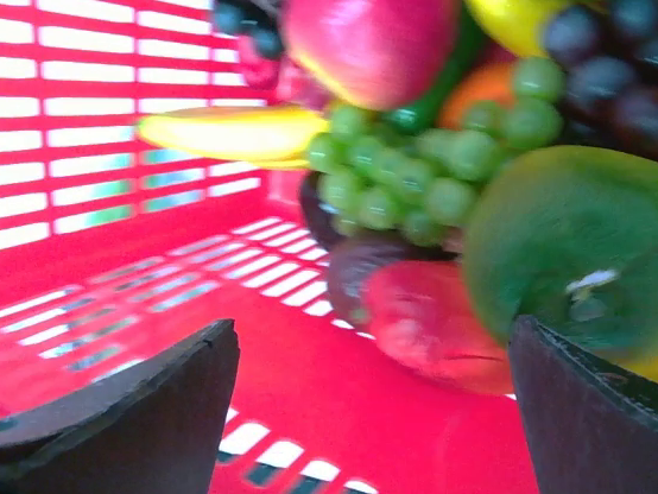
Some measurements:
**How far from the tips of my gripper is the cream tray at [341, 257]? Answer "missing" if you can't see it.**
missing

